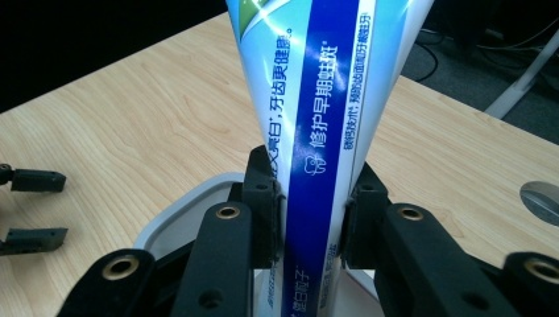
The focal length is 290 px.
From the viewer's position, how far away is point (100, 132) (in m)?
0.345

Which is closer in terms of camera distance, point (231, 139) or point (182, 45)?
point (231, 139)

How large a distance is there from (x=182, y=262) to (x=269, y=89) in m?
0.048

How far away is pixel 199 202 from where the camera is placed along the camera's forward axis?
15.8 cm

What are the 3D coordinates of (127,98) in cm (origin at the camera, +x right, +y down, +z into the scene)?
(-20.3, -8.0, 38.2)

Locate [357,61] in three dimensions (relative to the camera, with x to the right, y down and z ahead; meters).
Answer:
(0.019, -0.023, 0.069)

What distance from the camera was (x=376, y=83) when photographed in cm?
7.1

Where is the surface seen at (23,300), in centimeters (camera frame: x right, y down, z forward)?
(-20.7, 11.5, 23.1)

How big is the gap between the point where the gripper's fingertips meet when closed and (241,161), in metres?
0.204

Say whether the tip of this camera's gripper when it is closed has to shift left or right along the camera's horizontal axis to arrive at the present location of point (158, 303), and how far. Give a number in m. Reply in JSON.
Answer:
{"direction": "left", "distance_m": 0.034}

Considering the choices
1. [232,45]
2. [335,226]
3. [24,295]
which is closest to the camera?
[335,226]

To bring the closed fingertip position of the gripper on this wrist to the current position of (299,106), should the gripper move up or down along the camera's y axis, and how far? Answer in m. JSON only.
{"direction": "up", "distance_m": 0.020}

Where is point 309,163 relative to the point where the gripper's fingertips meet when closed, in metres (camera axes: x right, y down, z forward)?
(-0.001, -0.005, -0.036)

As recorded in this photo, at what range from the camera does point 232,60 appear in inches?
16.95

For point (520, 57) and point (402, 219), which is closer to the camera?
point (402, 219)

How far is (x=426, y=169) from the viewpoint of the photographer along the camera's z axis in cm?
29.7

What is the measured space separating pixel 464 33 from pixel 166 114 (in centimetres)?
151.3

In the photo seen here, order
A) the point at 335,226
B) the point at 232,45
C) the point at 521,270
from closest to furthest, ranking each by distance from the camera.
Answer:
the point at 521,270 < the point at 335,226 < the point at 232,45

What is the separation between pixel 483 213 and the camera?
0.265m

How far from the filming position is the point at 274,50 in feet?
0.234

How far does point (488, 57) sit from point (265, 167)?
1928 millimetres

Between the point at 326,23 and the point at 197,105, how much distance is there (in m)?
0.326

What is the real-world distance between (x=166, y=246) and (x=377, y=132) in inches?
10.33

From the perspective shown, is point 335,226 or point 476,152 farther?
point 476,152

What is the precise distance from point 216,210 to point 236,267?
22 millimetres

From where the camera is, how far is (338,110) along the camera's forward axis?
0.072 m

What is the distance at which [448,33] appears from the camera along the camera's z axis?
1.621 m
